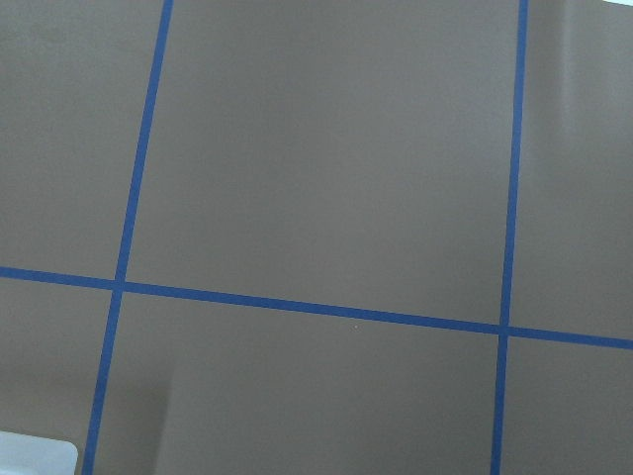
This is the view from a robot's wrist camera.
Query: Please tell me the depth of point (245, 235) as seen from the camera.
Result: About 48 centimeters from the camera.
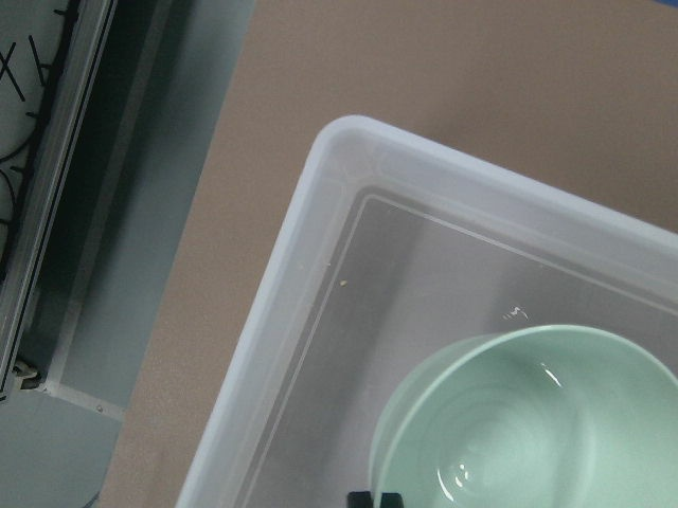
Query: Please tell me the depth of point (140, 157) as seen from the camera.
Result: About 115 centimeters from the camera.
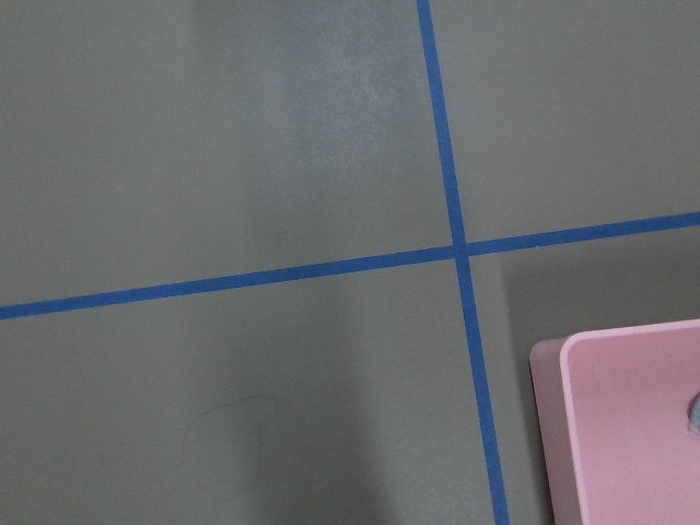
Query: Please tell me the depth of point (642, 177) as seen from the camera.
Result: About 38 centimeters from the camera.
